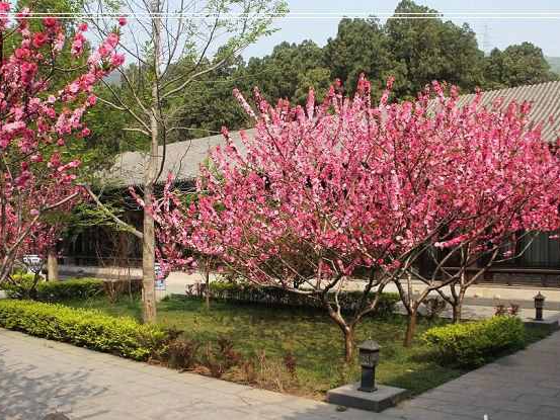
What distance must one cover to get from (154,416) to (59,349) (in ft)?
17.7

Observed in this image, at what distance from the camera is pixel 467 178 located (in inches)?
357

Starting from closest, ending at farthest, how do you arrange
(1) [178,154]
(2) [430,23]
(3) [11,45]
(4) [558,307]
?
(3) [11,45]
(4) [558,307]
(1) [178,154]
(2) [430,23]

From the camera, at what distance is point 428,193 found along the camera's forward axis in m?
8.62

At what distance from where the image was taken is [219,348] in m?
11.2

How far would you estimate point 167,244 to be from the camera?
41.9ft

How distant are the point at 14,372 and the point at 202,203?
4.37 meters

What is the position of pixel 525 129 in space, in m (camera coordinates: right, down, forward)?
(6.11, -2.02, 14.51)

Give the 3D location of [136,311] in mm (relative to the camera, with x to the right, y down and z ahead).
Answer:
(-4300, 3027, 17053)

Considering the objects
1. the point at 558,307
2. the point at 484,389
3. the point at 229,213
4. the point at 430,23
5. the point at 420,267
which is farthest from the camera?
the point at 430,23

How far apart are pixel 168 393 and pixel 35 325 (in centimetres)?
645

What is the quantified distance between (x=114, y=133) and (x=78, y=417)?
10093 mm

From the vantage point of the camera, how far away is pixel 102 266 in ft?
99.3

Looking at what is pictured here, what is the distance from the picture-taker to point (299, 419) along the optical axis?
715 cm

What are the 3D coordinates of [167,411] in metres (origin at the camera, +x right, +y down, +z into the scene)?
(-1.48, 2.65, 7.51)

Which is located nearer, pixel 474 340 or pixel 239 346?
pixel 474 340

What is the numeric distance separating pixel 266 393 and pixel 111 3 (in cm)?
849

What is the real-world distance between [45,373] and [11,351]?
8.27ft

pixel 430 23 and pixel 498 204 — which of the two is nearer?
pixel 498 204

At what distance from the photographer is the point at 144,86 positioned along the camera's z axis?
12155mm

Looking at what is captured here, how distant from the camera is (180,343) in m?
10.3

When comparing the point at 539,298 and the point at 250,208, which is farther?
the point at 539,298

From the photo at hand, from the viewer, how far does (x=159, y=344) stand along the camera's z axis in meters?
10.4
